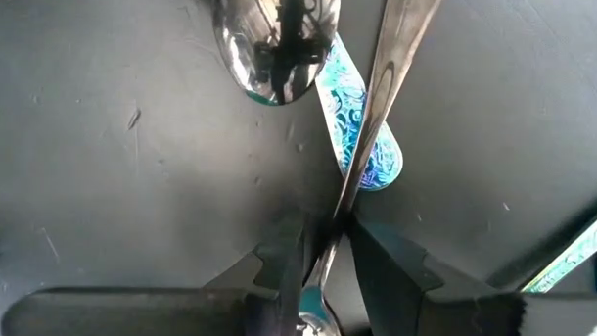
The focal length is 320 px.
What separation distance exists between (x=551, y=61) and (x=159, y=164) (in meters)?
0.144

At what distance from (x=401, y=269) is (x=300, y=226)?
34 millimetres

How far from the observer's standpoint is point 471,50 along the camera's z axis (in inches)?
4.32

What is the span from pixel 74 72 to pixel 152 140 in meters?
0.036

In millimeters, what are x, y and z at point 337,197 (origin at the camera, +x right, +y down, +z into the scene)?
(14, 11, 116)

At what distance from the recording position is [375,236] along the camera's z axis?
83 mm

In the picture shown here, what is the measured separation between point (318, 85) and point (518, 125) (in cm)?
7.3

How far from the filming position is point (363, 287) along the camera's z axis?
0.298 ft

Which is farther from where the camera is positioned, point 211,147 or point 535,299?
point 211,147

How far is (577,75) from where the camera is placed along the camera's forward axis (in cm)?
11.0

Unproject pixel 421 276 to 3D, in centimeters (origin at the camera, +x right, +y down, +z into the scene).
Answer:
(2.4, 2.2, 6.3)

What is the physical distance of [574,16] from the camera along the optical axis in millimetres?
108

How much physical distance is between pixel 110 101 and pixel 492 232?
0.487 ft

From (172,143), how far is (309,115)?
0.051m

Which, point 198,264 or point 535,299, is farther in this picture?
point 198,264

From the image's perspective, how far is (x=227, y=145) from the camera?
11.4 centimetres

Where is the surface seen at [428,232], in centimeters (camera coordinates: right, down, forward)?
(4.8, 2.4, 11.8)

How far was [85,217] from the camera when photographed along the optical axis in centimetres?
11.9

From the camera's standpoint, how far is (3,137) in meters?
0.116

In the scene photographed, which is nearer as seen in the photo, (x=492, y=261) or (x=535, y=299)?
(x=535, y=299)

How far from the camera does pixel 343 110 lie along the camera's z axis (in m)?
0.109
